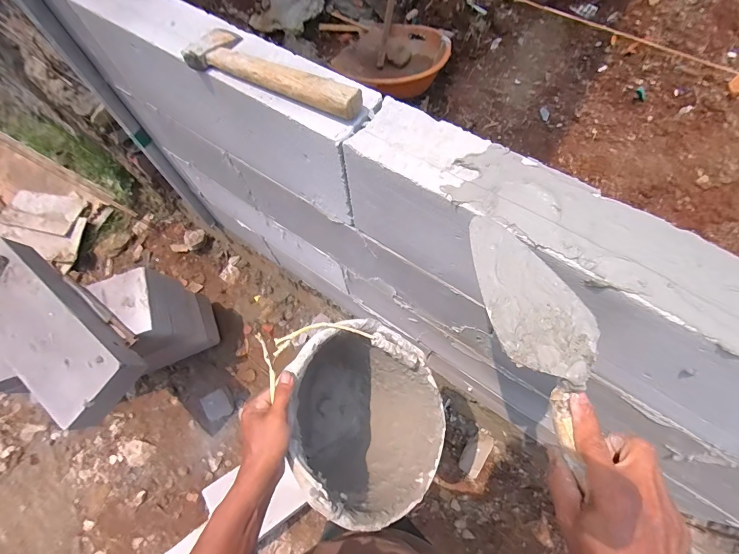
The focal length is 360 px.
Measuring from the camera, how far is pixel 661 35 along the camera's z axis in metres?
1.154

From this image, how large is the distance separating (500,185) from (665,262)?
0.173 m

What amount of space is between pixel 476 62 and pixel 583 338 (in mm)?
1489

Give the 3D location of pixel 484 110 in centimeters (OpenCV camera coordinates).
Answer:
(44.8, -65.0, 139.9)

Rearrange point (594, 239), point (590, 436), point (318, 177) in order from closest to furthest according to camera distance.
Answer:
point (590, 436), point (594, 239), point (318, 177)

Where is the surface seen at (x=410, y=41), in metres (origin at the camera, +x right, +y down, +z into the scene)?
(0.170, -0.983, 1.498)

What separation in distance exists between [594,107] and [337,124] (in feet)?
3.977

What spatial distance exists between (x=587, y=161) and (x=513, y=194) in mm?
1056

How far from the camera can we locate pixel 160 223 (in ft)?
5.260

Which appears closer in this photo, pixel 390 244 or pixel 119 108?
pixel 390 244

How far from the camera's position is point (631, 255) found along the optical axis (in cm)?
34.7

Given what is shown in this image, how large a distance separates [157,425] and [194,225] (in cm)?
81.4

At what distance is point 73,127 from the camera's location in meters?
1.459

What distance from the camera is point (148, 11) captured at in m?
0.574

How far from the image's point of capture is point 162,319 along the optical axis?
1.038 metres

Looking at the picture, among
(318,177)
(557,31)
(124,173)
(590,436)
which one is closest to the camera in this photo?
(590,436)

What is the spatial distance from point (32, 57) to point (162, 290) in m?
0.866

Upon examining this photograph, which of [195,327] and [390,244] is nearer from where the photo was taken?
[390,244]

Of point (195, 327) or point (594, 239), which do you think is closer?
point (594, 239)

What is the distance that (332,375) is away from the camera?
0.679 m

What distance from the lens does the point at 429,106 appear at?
1517 millimetres

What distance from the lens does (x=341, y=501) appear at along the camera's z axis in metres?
0.469

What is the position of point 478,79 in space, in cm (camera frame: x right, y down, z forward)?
(43.6, -78.7, 143.4)
